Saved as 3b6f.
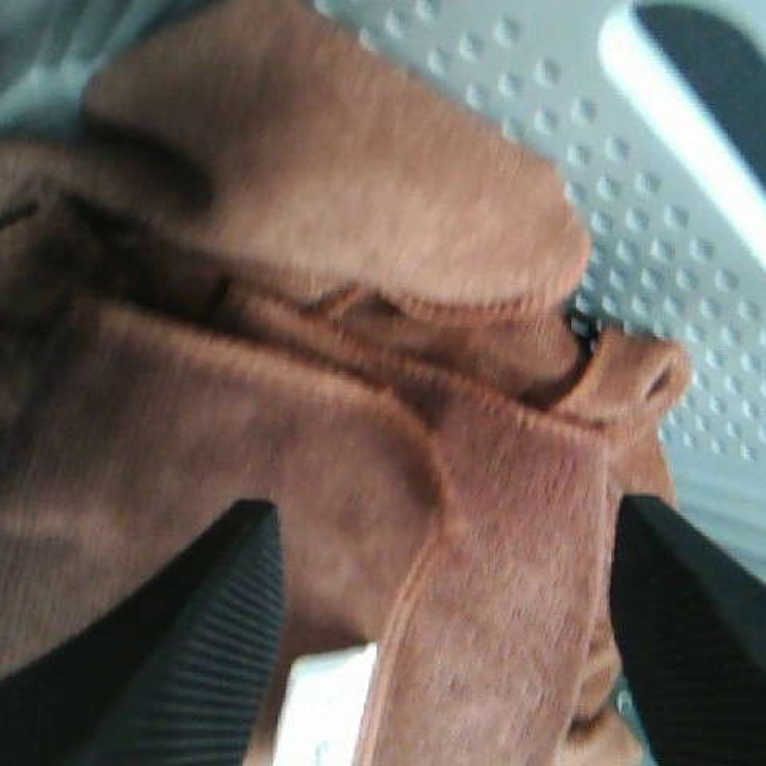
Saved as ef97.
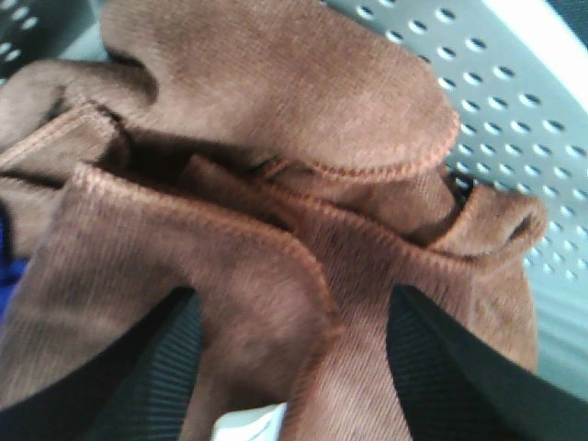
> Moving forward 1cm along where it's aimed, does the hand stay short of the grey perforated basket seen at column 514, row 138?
yes
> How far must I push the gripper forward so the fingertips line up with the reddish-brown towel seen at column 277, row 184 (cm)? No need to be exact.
4
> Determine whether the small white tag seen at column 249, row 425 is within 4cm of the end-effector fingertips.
yes
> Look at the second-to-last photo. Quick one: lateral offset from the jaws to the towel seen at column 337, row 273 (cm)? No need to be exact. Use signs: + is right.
-2
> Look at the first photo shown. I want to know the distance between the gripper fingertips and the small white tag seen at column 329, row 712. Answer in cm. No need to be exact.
4
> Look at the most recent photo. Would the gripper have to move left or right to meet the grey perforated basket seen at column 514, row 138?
right
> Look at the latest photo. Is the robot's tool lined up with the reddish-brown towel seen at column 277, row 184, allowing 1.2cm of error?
no
